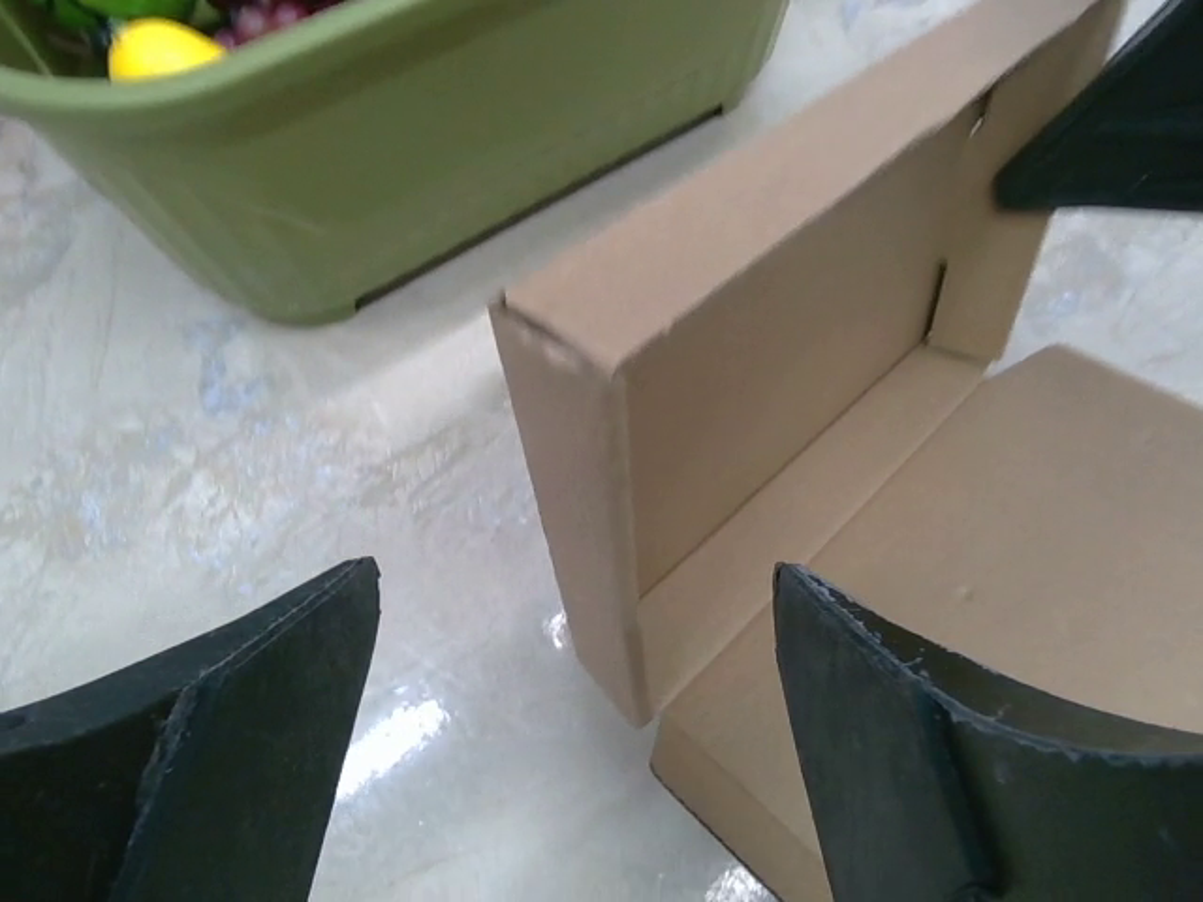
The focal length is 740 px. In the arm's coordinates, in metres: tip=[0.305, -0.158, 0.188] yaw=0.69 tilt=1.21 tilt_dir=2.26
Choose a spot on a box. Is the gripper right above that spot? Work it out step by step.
Box: pixel (745, 374)
Going straight down, the gripper lands at: (580, 614)
Gap right in the image ≈ 0.046 m
Gap up in the image ≈ 0.066 m
Image right, in the arm's axes = (cos(yaw), sin(yaw)) = (cos(0.69), sin(0.69)) = (0.771, 0.637)
Image up, in the arm's axes = (-sin(yaw), cos(yaw)) = (-0.637, 0.771)
Move = gap right · image right + gap up · image up = 0.046 · (0.771, 0.637) + 0.066 · (-0.637, 0.771) = (-0.007, 0.080) m
Goal = tip + move = (0.305, -0.158) + (-0.007, 0.080) = (0.298, -0.078) m
Distance to move = √((-0.007)² + 0.080²) = 0.080 m
Lined up (within 0.02 m)? 0.080 ≥ 0.02, so no
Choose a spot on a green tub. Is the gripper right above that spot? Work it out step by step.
Green tub: pixel (307, 170)
Going straight down, the gripper lands at: (580, 614)
Gap right in the image ≈ -0.099 m
Gap up in the image ≈ 0.160 m
Image right, in the arm's axes = (cos(yaw), sin(yaw)) = (cos(0.69), sin(0.69)) = (0.771, 0.637)
Image up, in the arm's axes = (-sin(yaw), cos(yaw)) = (-0.637, 0.771)
Move = gap right · image right + gap up · image up = -0.099 · (0.771, 0.637) + 0.160 · (-0.637, 0.771) = (-0.178, 0.060) m
Goal = tip + move = (0.305, -0.158) + (-0.178, 0.060) = (0.127, -0.098) m
Distance to move = √((-0.178)² + 0.060²) = 0.188 m
Lined up (within 0.02 m)? 0.188 ≥ 0.02, so no
